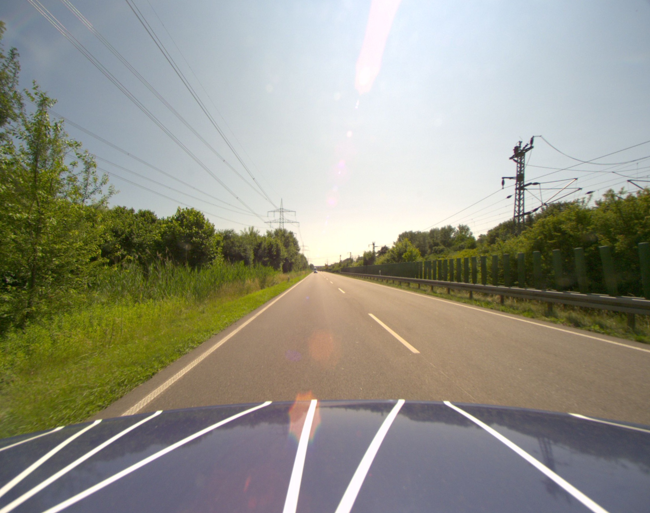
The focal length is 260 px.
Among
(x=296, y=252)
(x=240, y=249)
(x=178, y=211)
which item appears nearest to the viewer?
(x=178, y=211)

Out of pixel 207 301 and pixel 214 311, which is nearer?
pixel 214 311

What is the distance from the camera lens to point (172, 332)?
7.05 meters

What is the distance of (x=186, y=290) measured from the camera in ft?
39.5

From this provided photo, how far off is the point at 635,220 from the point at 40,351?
1750cm

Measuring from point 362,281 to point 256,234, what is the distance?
62.2 feet

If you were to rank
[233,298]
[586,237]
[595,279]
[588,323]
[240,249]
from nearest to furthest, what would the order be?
[588,323], [595,279], [586,237], [233,298], [240,249]

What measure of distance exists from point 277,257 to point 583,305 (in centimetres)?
3759

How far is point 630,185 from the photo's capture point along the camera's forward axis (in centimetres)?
2166

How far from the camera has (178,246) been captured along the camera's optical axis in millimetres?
15449

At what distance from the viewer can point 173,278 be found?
47.3 ft

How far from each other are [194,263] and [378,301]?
11972 millimetres

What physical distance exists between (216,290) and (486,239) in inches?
3146

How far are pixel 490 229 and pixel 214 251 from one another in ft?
212

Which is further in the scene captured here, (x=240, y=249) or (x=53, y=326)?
(x=240, y=249)

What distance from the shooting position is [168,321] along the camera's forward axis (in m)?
8.08

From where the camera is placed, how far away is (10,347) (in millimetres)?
5466

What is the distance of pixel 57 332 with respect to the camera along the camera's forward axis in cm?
677

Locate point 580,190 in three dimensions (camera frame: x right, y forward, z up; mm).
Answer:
(20759, 22451, 5304)

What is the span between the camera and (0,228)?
6157 millimetres

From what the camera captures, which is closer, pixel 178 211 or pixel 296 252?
pixel 178 211

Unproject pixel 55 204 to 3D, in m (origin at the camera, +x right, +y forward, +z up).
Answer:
(-8.14, 7.51, 1.54)

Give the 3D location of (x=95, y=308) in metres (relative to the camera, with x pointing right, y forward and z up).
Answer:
(-7.71, 8.23, -1.76)
